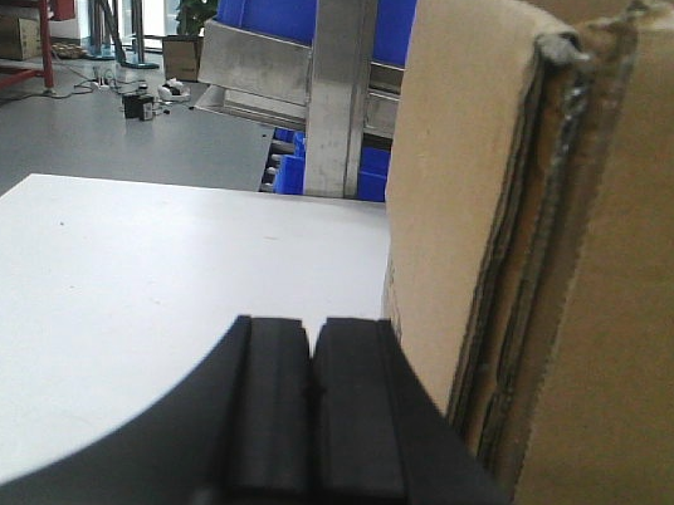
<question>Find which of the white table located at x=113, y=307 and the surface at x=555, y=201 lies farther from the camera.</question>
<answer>The white table located at x=113, y=307.</answer>
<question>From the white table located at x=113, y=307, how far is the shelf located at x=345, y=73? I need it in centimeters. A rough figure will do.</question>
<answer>36 cm.</answer>
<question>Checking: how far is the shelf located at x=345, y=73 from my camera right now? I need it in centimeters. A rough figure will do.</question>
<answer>68 cm.</answer>
